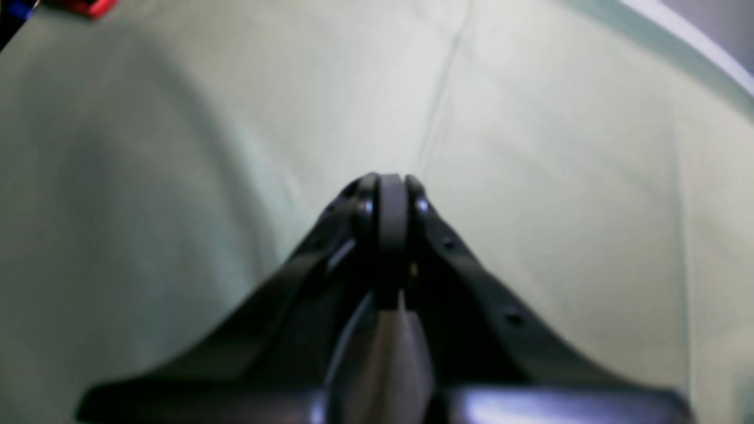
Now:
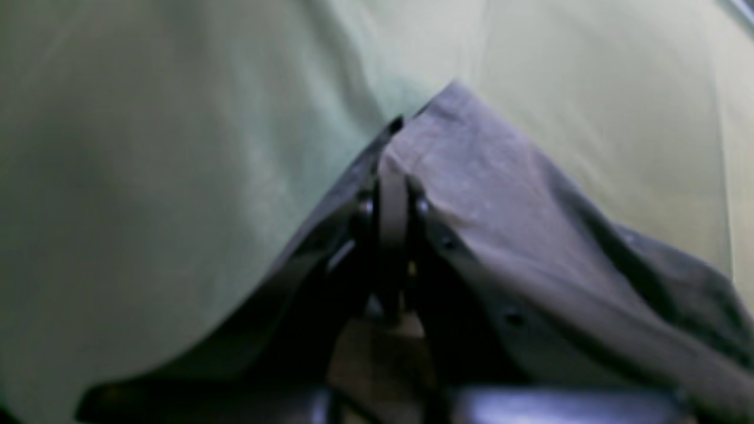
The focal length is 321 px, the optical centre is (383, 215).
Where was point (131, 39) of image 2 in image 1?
[37, 237]
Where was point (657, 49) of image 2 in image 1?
[610, 174]
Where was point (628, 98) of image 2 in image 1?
[577, 238]
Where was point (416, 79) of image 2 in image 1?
hidden
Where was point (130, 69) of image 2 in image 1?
[32, 273]
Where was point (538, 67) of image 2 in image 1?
[477, 215]
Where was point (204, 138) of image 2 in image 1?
[99, 350]
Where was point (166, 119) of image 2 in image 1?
[61, 331]
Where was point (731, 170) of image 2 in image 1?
[698, 308]
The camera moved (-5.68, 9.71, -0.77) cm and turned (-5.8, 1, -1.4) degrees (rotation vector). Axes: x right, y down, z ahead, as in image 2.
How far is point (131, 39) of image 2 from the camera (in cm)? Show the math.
In image 1: (37, 237)
Lens distortion: too large to triangulate
Depth ~ 19.3 cm
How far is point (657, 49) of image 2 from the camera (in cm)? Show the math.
In image 1: (610, 174)
Lens distortion: small
With the camera's turn undone = (610, 174) rotated by (5.8, -1, 1.4) degrees = (607, 147)
Parallax in y = 147 - 49 = 98 px
Pixels from centre = 147 - 215 = -68 px
Depth = (focal length * move down - pixels from centre * move ahead) / parallax = (321 * 9.71 - (-68) * (-0.77)) / 98 = (3116.91 - 52.36) / 98 = 3064.55 / 98 = 31.3 cm
